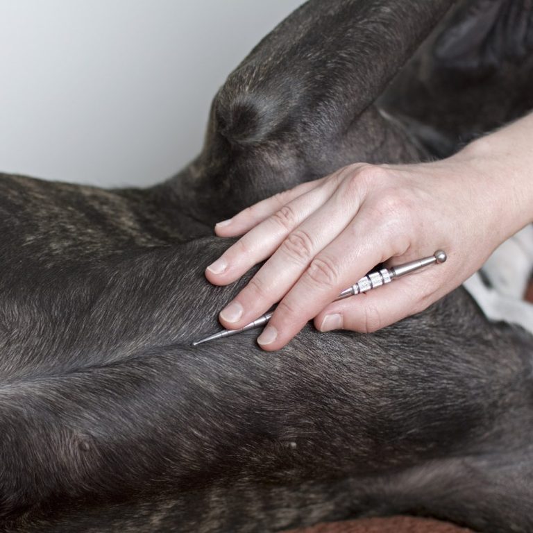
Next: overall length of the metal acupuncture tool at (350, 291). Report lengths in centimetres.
13.0
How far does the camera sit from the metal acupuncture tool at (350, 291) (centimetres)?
57.3
